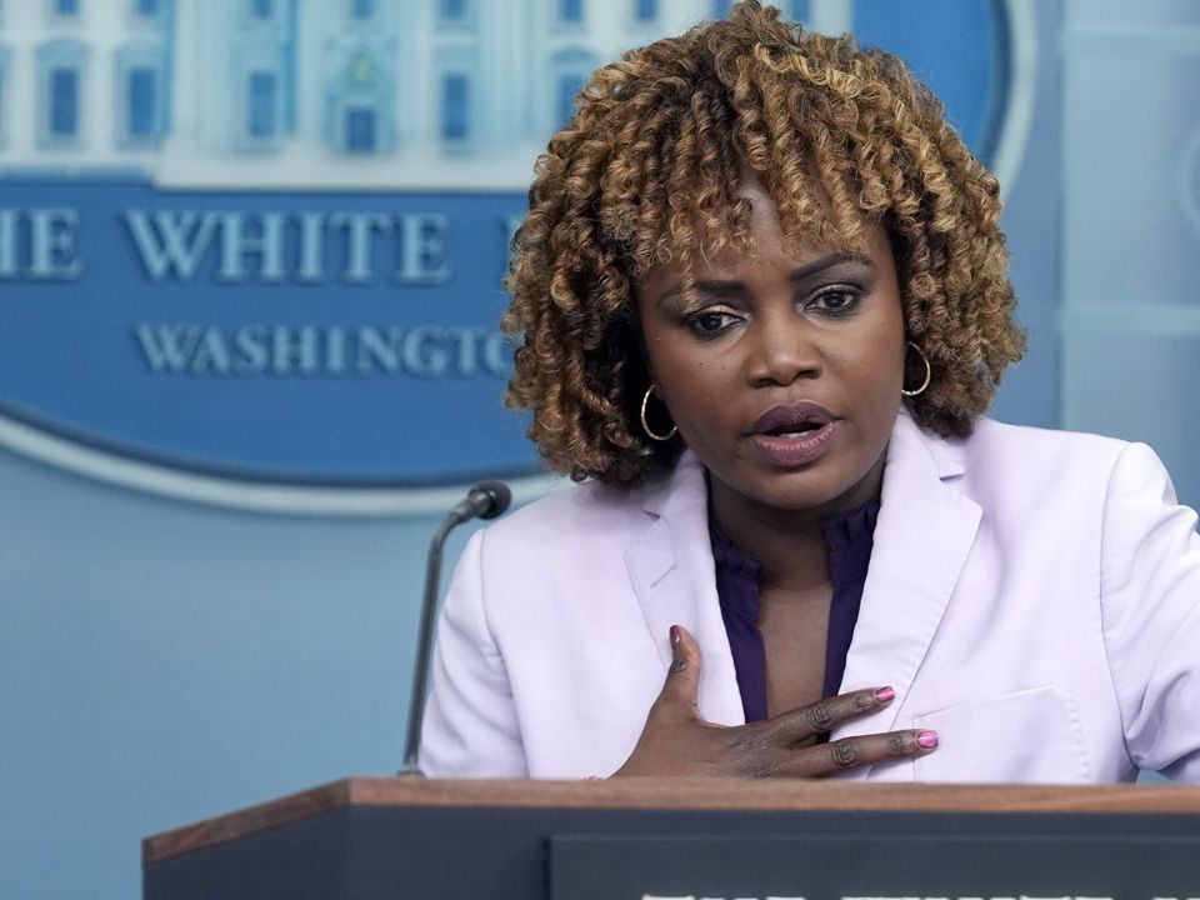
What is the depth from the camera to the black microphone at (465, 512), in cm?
430.5
